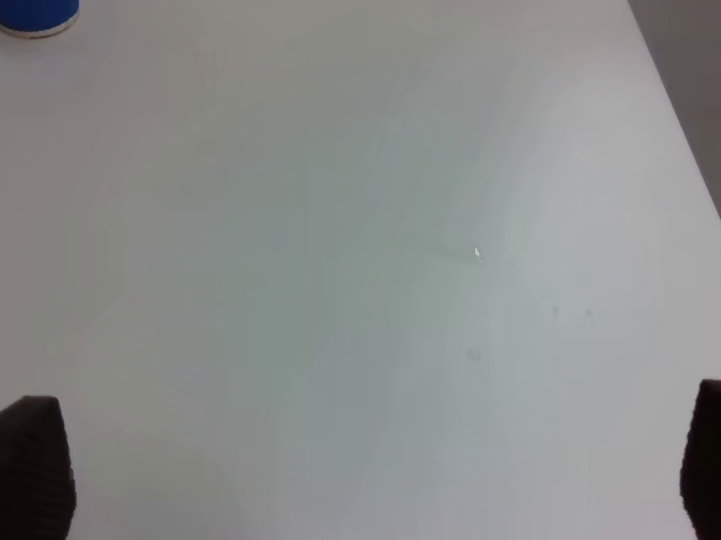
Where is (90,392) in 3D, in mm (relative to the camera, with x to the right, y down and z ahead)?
(-127, 58, 353)

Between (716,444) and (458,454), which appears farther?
(458,454)

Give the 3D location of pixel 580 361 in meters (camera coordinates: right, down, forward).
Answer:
(0.112, 0.047, 0.379)

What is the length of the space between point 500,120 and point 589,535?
27.0 cm

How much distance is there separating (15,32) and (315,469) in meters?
0.367

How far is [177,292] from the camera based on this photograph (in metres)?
0.390

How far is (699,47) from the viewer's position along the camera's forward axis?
2.440 ft

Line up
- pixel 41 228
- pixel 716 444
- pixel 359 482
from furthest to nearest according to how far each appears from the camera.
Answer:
pixel 41 228 → pixel 359 482 → pixel 716 444

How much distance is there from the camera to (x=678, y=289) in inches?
16.22

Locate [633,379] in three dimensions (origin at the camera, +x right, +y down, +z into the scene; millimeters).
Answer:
(137, 55, 375)

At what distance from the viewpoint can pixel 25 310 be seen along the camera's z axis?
1.241 ft

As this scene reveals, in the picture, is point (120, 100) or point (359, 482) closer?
point (359, 482)

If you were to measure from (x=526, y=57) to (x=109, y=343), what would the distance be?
346mm

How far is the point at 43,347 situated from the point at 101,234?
2.90 inches

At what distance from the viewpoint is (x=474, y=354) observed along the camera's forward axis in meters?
0.378

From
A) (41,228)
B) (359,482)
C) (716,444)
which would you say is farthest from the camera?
(41,228)

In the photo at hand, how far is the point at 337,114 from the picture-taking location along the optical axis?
19.05 inches

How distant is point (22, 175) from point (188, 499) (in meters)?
0.224

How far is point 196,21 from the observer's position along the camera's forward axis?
534mm

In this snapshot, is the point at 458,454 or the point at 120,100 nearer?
the point at 458,454

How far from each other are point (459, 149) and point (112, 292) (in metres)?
0.226

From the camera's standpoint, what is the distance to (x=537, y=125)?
0.489 meters

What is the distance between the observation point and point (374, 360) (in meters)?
0.373
